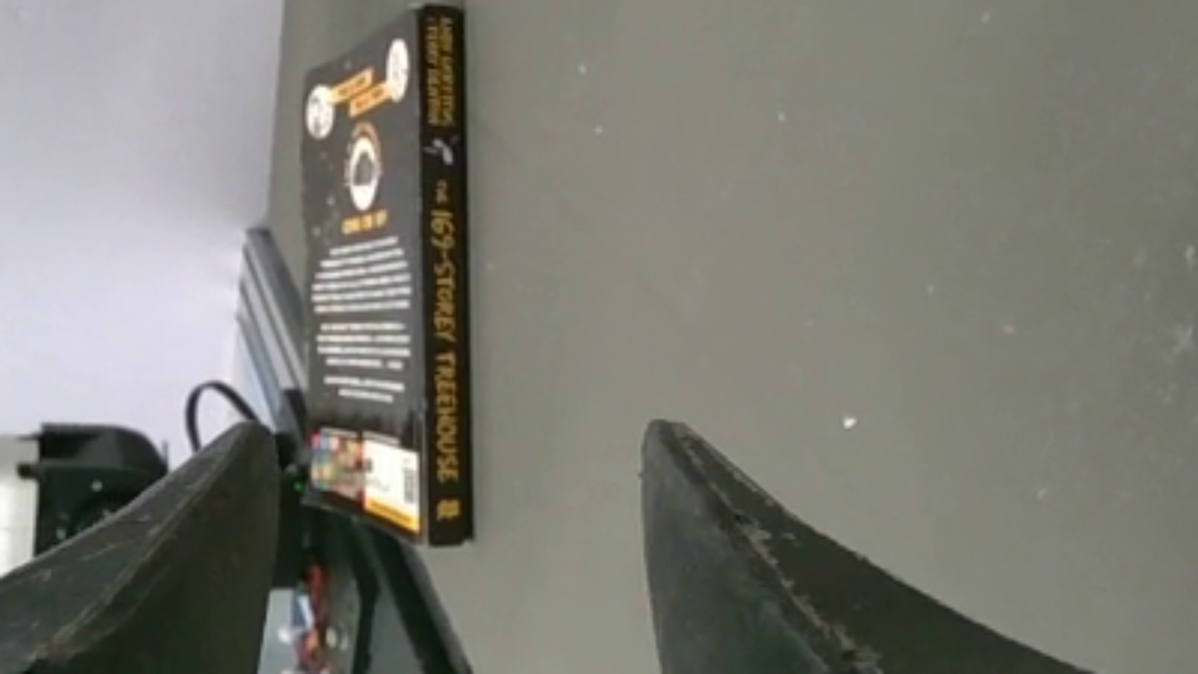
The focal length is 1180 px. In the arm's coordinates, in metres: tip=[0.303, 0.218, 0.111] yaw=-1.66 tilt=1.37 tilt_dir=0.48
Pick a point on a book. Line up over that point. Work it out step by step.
Book: pixel (384, 112)
Spot straight below the gripper: (1037, 439)
Error right in the picture ≈ -0.292 m
Error up in the picture ≈ 0.117 m
Picture right, in the arm's axes = (cos(yaw), sin(yaw)) = (cos(-1.66), sin(-1.66)) = (-0.089, -0.996)
Picture up, in the arm's axes = (-sin(yaw), cos(yaw)) = (0.996, -0.089)
Move = error right · picture right + error up · picture up = -0.292 · (-0.089, -0.996) + 0.117 · (0.996, -0.089) = (0.143, 0.280) m
New position = tip + move = (0.303, 0.218) + (0.143, 0.280) = (0.446, 0.498) m
Distance to move = √(0.143² + 0.280²) = 0.314 m
Lined up before moving (within 0.02 m)? 0.314 ≥ 0.02, so no
